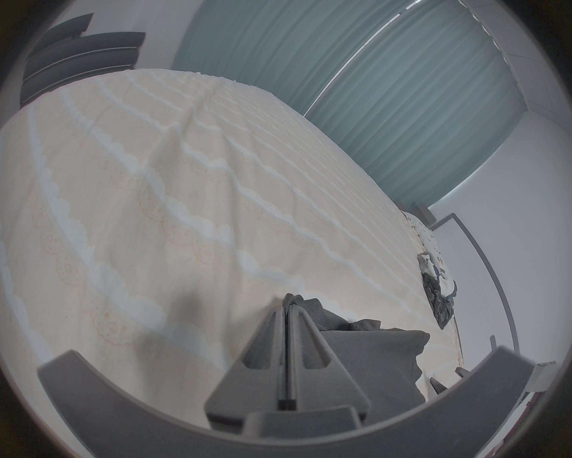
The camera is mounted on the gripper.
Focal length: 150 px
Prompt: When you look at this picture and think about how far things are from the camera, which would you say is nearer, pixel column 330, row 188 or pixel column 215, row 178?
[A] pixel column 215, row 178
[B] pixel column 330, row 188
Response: A

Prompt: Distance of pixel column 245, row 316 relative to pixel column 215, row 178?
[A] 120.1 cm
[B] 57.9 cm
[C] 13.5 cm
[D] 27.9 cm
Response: C

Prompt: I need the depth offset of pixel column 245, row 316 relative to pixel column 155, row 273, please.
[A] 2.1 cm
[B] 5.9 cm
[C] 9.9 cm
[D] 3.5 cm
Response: A

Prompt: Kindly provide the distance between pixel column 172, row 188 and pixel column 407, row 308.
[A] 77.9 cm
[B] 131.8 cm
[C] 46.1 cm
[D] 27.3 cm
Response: C

